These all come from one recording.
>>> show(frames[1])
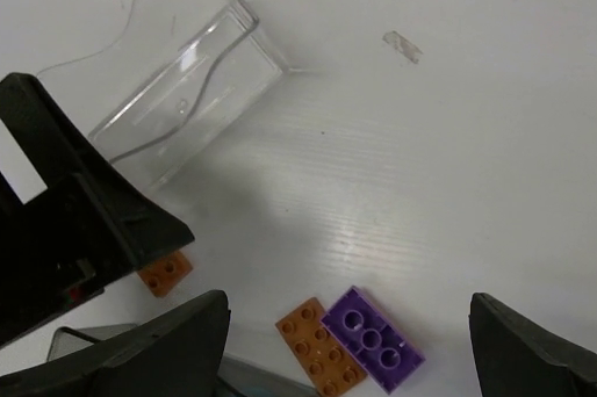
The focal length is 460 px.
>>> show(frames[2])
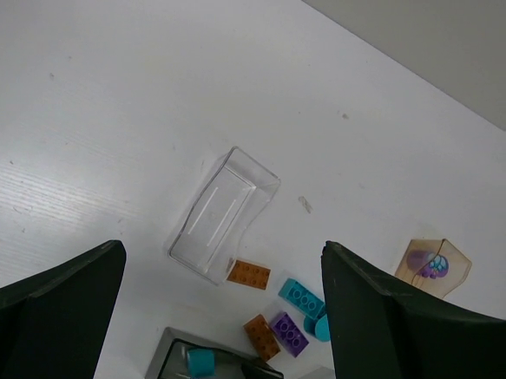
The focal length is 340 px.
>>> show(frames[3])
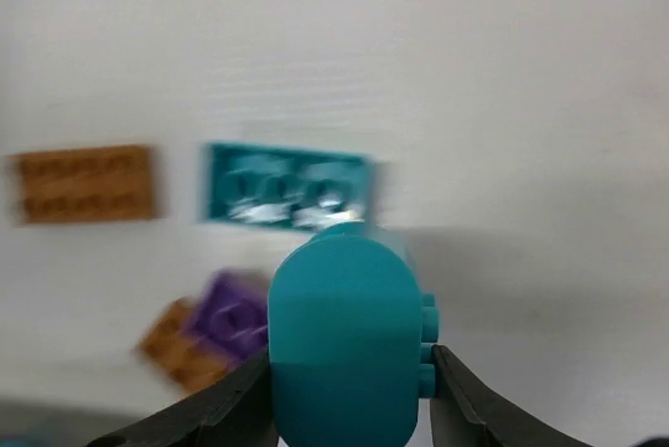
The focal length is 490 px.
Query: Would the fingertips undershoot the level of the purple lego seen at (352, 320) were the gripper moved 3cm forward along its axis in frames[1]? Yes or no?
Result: yes
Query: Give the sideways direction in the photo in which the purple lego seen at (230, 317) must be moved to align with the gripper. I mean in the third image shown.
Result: right
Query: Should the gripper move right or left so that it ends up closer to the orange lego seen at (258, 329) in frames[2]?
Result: right
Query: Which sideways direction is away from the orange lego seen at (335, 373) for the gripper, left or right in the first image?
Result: right
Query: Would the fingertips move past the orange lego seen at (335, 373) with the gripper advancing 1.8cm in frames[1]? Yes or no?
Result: no
